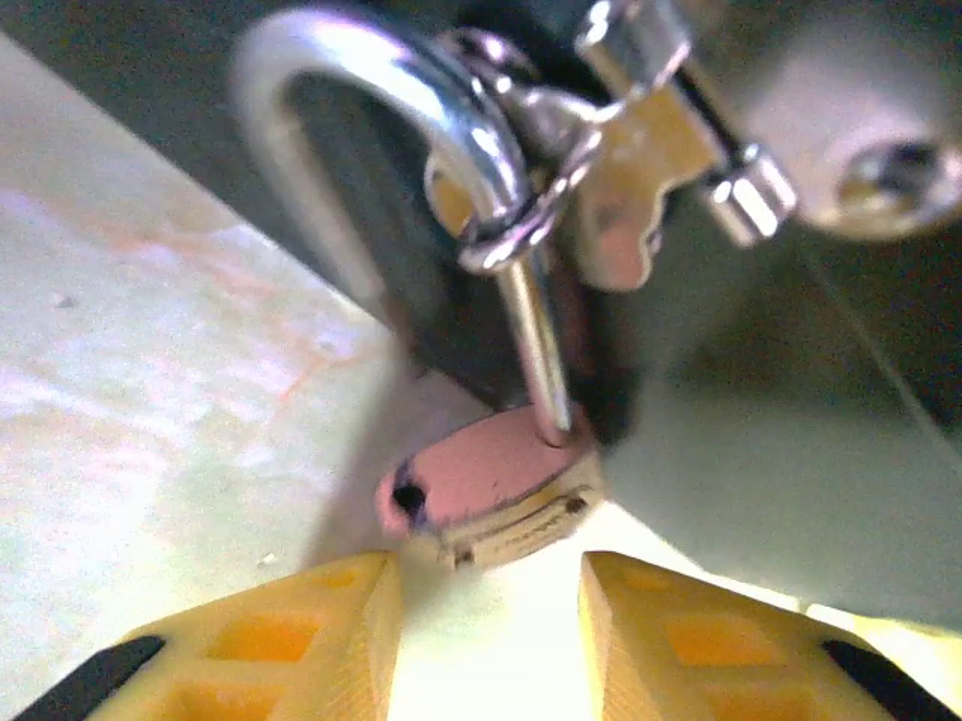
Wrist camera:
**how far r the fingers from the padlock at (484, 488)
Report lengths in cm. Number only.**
1.7

